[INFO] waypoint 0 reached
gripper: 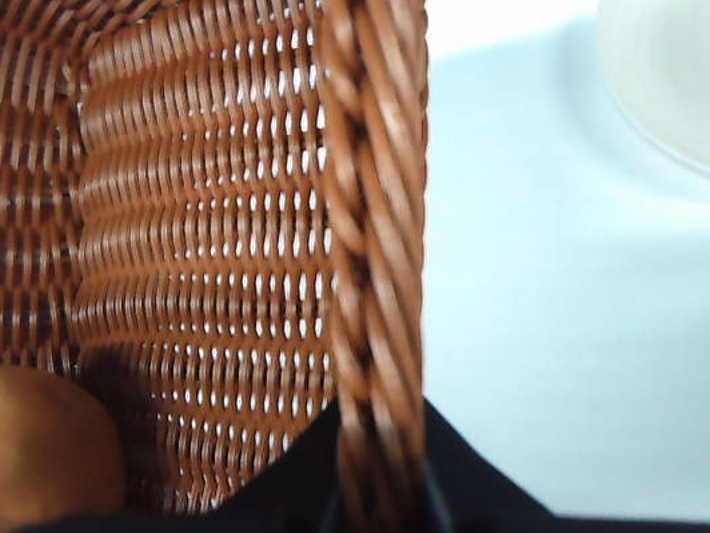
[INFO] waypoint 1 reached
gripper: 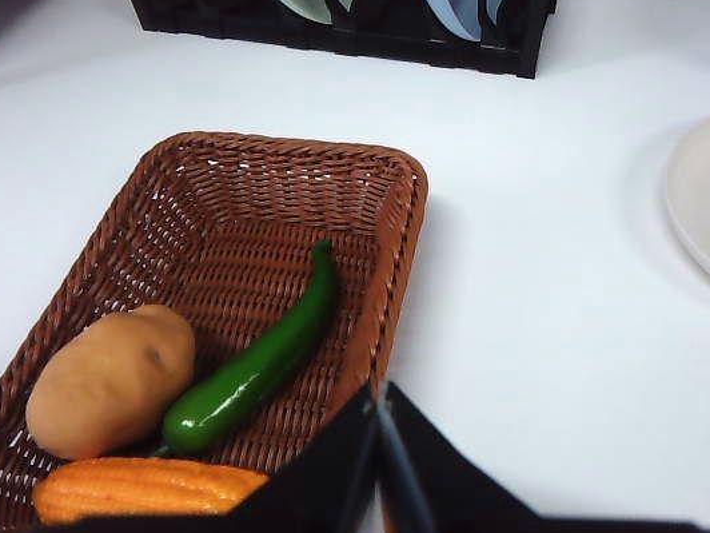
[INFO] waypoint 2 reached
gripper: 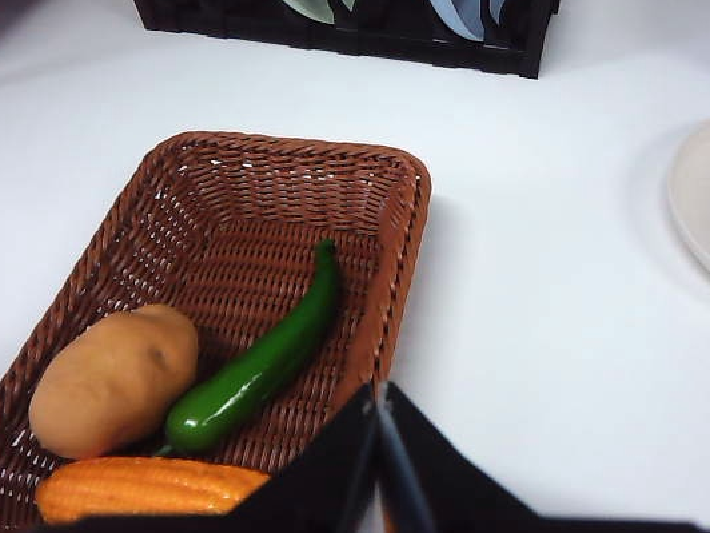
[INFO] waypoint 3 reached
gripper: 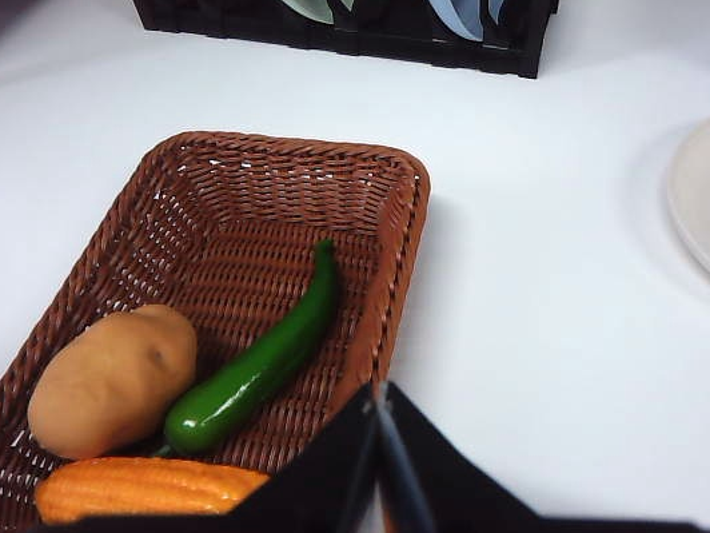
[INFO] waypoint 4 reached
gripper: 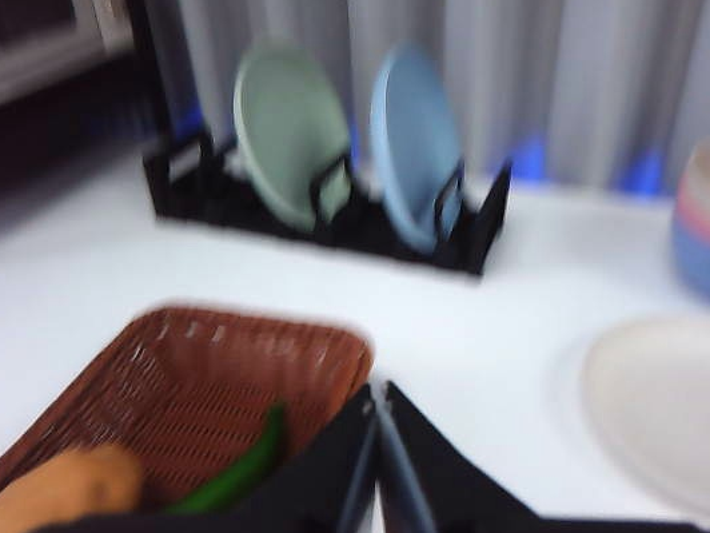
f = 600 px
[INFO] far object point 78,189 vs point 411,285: point 78,189
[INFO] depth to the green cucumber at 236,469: 0.379 m
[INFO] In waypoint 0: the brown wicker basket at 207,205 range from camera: 0.198 m
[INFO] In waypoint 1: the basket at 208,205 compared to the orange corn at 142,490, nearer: the orange corn
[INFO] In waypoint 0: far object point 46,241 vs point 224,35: point 46,241
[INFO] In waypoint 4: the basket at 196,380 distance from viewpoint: 0.492 m
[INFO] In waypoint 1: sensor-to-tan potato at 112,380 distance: 0.297 m
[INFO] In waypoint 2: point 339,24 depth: 0.572 m
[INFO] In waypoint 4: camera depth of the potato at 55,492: 0.325 m
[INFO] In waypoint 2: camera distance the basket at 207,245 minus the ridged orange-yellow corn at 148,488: 0.152 m
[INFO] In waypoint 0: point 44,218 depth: 0.240 m
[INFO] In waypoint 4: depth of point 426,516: 0.079 m
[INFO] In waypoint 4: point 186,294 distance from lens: 0.619 m
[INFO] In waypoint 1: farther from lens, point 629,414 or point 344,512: point 629,414
